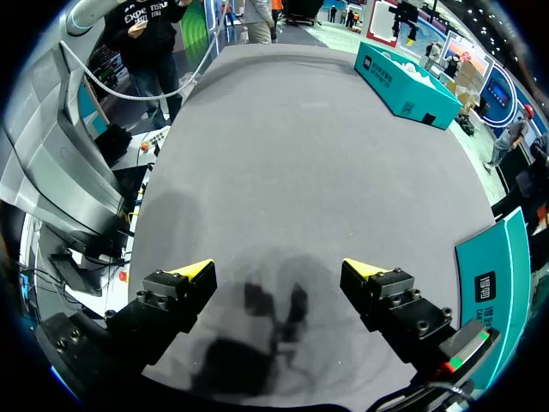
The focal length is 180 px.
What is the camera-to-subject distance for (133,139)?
0.649 meters

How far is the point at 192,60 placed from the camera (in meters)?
2.117

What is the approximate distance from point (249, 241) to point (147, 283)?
0.184 metres

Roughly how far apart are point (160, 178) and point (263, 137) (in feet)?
0.706

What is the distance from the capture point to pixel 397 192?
0.954 ft

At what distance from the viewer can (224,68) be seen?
1.751 ft

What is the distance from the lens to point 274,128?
14.00 inches

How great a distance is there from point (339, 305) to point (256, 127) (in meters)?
0.351

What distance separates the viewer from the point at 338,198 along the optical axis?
28.1cm

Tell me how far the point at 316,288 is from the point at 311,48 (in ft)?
3.406

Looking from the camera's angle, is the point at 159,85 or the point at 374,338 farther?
the point at 159,85

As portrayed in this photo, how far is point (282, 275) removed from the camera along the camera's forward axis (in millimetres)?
223

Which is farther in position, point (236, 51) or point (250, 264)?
point (236, 51)

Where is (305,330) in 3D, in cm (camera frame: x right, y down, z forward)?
(3.6, 17.1, 18.6)

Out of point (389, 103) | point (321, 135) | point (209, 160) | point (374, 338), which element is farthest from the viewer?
point (389, 103)

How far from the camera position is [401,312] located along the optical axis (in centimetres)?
4.9

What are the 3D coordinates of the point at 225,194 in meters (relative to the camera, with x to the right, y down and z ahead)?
(-0.083, -0.004, 0.278)

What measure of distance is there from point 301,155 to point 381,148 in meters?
0.190

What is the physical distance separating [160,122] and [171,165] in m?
1.073

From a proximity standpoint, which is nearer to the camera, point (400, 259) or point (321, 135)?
point (400, 259)

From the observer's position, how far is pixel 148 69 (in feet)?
2.213

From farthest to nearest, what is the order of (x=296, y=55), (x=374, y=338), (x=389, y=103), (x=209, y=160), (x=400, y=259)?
(x=296, y=55) → (x=389, y=103) → (x=209, y=160) → (x=400, y=259) → (x=374, y=338)

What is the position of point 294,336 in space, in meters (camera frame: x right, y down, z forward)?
(0.021, 0.178, 0.182)
